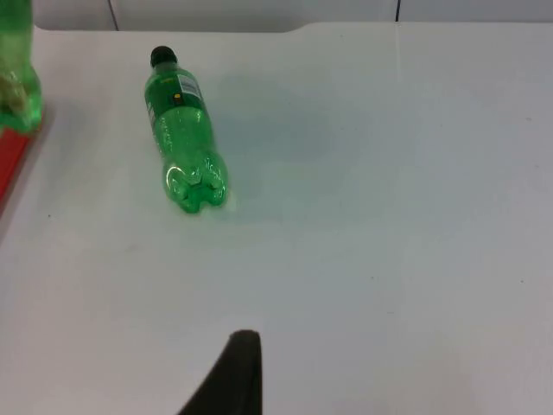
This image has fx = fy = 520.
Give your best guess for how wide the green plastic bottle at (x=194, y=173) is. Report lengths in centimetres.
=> Approximately 5.7cm.
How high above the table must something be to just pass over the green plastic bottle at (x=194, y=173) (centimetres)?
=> Approximately 7.2cm.
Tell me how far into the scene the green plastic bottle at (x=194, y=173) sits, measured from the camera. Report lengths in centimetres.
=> Approximately 48.1cm.
